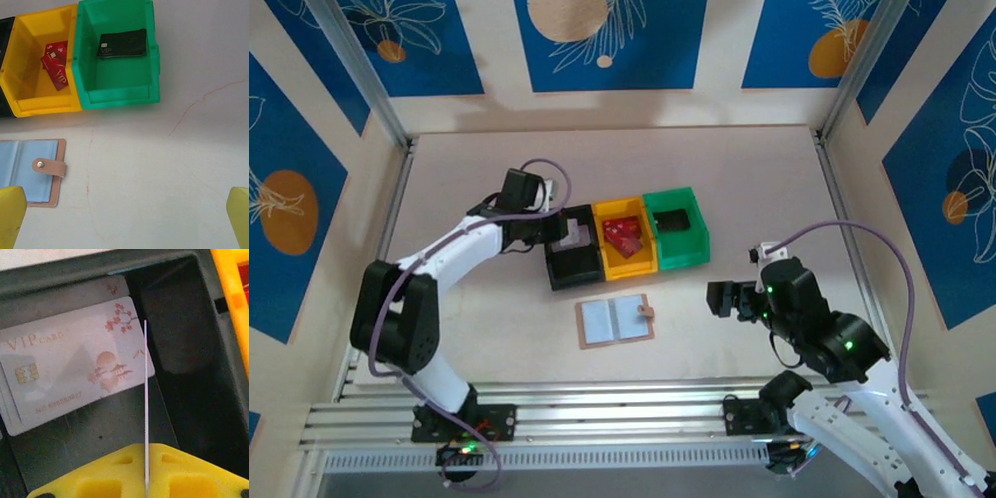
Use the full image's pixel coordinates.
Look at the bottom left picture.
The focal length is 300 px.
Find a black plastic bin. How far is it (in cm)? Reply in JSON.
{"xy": [52, 269], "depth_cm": 10.9}
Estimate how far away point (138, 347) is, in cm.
18.9
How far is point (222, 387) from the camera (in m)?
0.141
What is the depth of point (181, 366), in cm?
16.7
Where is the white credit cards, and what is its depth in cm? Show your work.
Pixel: (74, 364)
Opposite edges: (50, 316), (85, 404)
Apparent span = sqrt((85 - 50)^2 + (404 - 316)^2) = 95 px
Actual span: about 5.5 cm
Depth = focal length * actual span / apparent span = 300 * 5.5 / 95 = 17.4 cm
